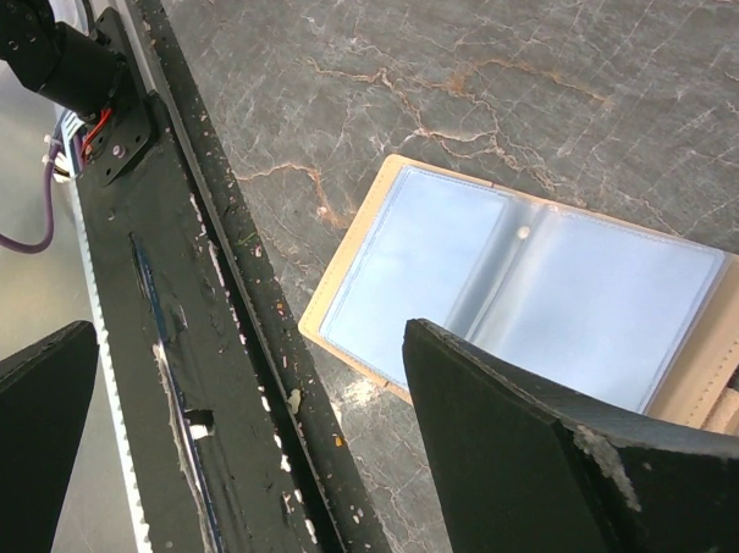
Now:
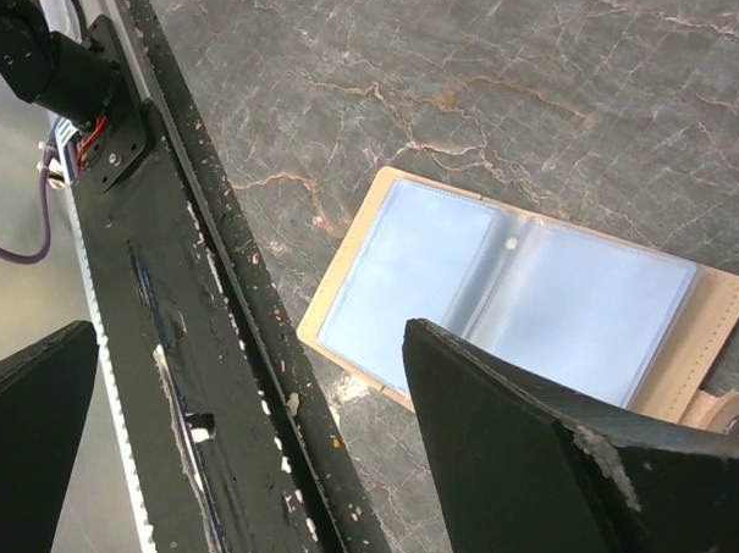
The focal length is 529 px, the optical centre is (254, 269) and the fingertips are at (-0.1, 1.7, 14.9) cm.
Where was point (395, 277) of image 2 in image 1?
[401, 268]
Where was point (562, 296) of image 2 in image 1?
[578, 287]
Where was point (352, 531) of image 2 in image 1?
[353, 534]
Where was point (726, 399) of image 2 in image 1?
out of view
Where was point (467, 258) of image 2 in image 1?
[476, 248]
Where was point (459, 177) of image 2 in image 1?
[470, 164]
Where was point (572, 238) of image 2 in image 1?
[588, 226]
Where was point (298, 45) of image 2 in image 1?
[305, 33]
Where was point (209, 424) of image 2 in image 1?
[208, 420]
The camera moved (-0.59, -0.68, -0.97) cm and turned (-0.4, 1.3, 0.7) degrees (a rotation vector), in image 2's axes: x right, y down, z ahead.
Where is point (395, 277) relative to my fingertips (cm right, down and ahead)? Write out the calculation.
In image 1: (401, 268)
Lens distortion: small
With the camera's turn undone = (401, 268) rotated by (0.4, -1.3, -0.7) degrees = (388, 263)
Parallax in y = 263 - 277 = -14 px
Pixels from centre = 263 - 269 = -6 px
Depth = (focal length * move down - pixels from centre * move ahead) / parallax = (529 * (-0.68) - (-6) * (-0.97)) / (-14) = (-359.72 - 5.82) / (-14) = -365.54 / (-14) = 26.1 cm
Right of the camera = (x - centre x) * depth / focal length = (395 - 254) * 26.1 / 529 = 7.0 cm
Down from the camera = (y - centre y) * depth / focal length = (277 - 269) * 26.1 / 529 = 0.4 cm
Offset = (right, down, depth) - fingertips = (7.0, 0.4, 26.1) - (-0.1, 1.7, 14.9) = (7.1, -1.3, 11.2) cm
If I closed now, would that point be between the fingertips? no
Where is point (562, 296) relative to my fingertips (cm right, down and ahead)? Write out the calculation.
In image 1: (578, 287)
Lens distortion: small
With the camera's turn undone = (578, 287) rotated by (0.4, -1.3, -0.7) degrees = (562, 279)
Parallax in y = 279 - 296 = -17 px
Pixels from centre = 279 - 269 = 10 px
Depth = (focal length * move down - pixels from centre * move ahead) / parallax = (529 * (-0.68) - 10 * (-0.97)) / (-17) = (-359.72 - (-9.7)) / (-17) = -350.02 / (-17) = 20.6 cm
Right of the camera = (x - centre x) * depth / focal length = (562 - 254) * 20.6 / 529 = 12.0 cm
Down from the camera = (y - centre y) * depth / focal length = (296 - 269) * 20.6 / 529 = 1.1 cm
Offset = (right, down, depth) - fingertips = (12.0, 1.1, 20.6) - (-0.1, 1.7, 14.9) = (12.1, -0.6, 5.7) cm
If I closed now, would that point be between the fingertips? no
